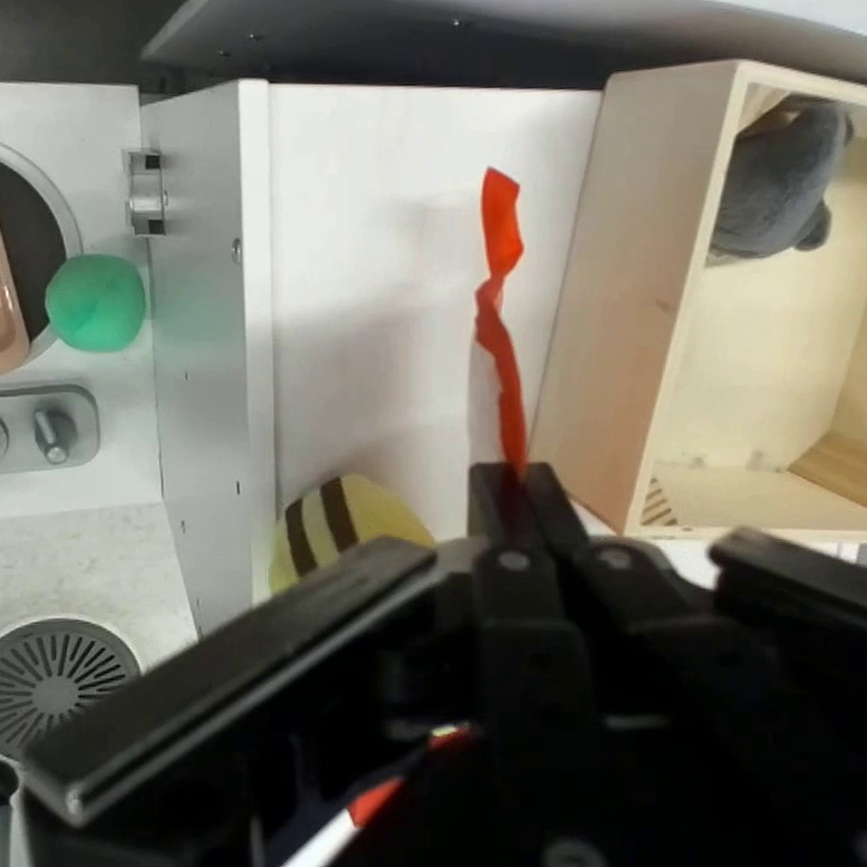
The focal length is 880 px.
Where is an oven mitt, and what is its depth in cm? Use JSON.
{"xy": [785, 158], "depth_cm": 23.8}
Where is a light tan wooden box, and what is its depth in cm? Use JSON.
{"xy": [776, 395], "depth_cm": 32.9}
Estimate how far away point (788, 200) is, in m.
0.242
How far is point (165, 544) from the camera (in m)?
1.159
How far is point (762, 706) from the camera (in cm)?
8.8
